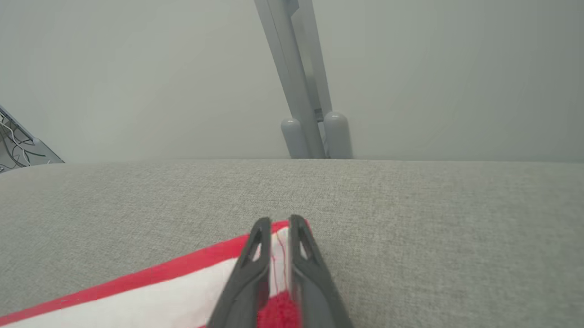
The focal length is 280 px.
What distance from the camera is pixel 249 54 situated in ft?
1.443

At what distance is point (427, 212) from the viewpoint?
133 millimetres

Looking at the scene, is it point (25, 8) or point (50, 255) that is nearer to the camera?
point (50, 255)

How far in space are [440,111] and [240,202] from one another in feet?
1.127

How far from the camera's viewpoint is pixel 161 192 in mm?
208

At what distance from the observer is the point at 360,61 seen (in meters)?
0.403

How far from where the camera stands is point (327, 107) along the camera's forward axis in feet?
1.535

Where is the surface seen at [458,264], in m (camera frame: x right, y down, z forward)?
(0.065, 0.039, 0.108)

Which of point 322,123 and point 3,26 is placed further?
point 3,26

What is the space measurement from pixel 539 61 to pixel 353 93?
21.3 cm

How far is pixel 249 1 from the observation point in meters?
0.390

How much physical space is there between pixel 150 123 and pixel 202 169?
494 millimetres

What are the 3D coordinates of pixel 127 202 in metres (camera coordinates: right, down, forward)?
(-0.130, 0.030, 0.209)

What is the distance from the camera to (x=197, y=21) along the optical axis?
1.419ft

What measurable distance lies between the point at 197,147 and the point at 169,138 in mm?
74

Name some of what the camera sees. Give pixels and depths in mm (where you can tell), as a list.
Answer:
- grey metal post (299, 77): 445 mm
- cloth (114, 318)

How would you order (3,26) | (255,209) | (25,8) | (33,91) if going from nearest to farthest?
(255,209), (25,8), (3,26), (33,91)

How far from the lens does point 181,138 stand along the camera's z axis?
63.8cm
